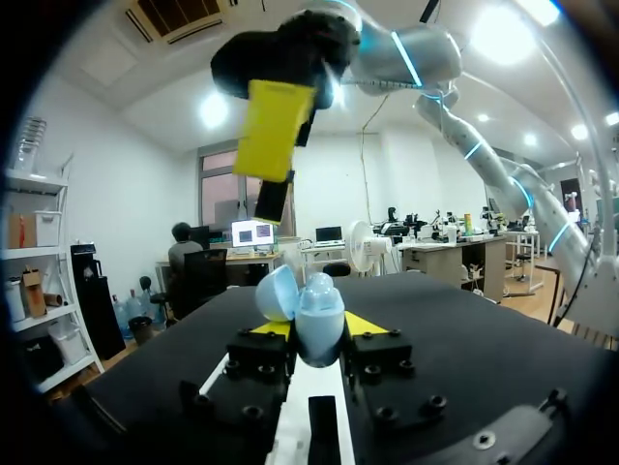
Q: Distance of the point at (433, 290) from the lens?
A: 0.444 m.
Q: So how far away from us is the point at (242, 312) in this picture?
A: 0.429 m.
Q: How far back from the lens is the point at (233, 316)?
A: 0.403 m.
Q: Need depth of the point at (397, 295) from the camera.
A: 0.453 m.
